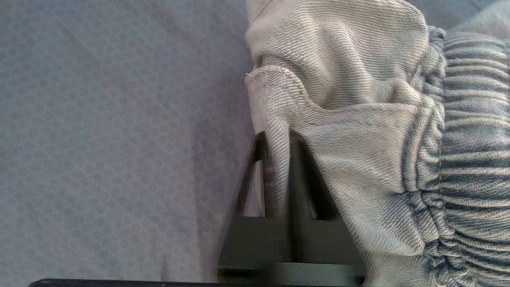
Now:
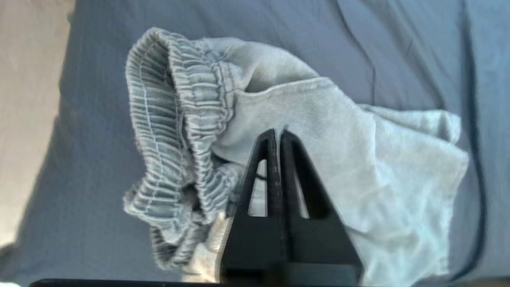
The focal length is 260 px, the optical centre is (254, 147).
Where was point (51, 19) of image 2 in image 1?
out of view
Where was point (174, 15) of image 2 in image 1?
out of view
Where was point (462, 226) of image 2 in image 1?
out of view
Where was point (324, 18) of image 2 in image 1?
out of view
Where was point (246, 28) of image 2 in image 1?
out of view
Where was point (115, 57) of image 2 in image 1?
out of view
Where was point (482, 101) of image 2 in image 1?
out of view
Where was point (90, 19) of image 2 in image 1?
out of view
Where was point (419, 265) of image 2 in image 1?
out of view
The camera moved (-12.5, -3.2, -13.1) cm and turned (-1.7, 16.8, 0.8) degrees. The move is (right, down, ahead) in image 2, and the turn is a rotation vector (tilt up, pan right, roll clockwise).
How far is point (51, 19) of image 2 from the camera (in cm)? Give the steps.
Match in image 1: out of view, so can't triangulate
Estimated depth ≈ 22.8 cm
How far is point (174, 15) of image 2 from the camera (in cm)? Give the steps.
Match in image 1: out of view, so can't triangulate
Estimated depth ≈ 25.7 cm
